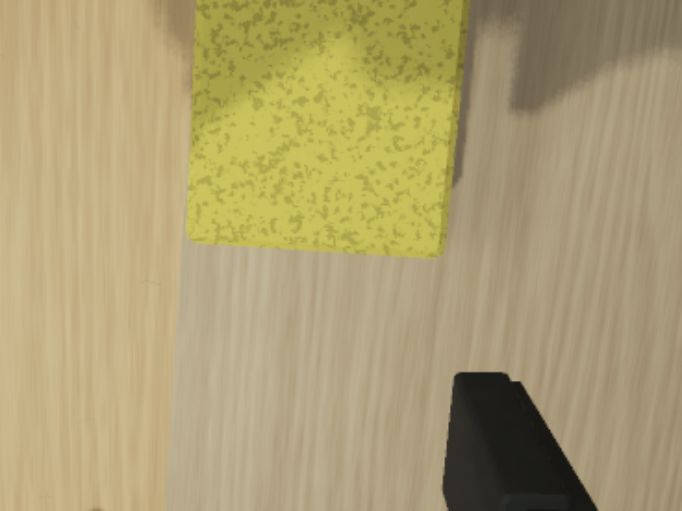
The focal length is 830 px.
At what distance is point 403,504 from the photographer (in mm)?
242

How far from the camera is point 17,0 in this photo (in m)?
0.209

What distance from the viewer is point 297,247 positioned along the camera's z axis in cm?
19.0

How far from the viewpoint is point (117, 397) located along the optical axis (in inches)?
9.18

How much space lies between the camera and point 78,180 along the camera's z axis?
0.720ft

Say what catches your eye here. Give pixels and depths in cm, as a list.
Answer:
- sponge [330,34]: 18.0 cm

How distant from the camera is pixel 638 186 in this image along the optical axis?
0.743ft
